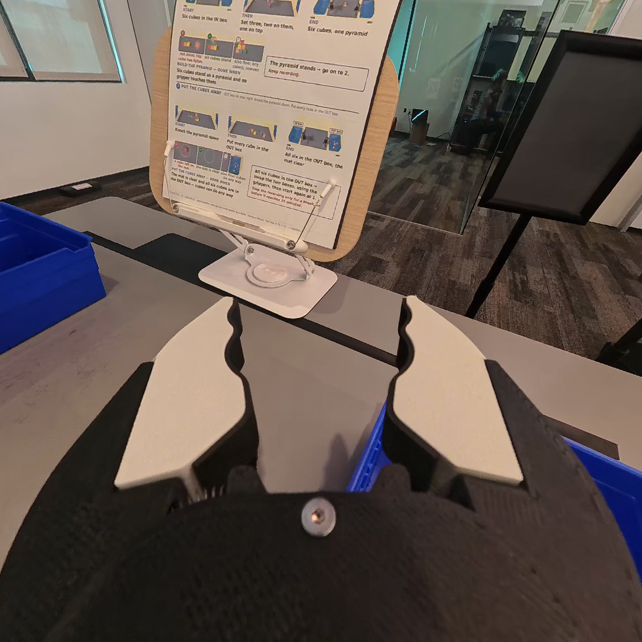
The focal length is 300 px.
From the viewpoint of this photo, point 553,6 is 388.8 cm away.
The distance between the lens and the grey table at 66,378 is 36.3 cm.
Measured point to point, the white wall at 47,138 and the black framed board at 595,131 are 335.3 cm apart.
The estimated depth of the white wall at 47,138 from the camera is 227.8 cm.
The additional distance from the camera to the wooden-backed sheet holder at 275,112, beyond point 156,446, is 28.4 cm.
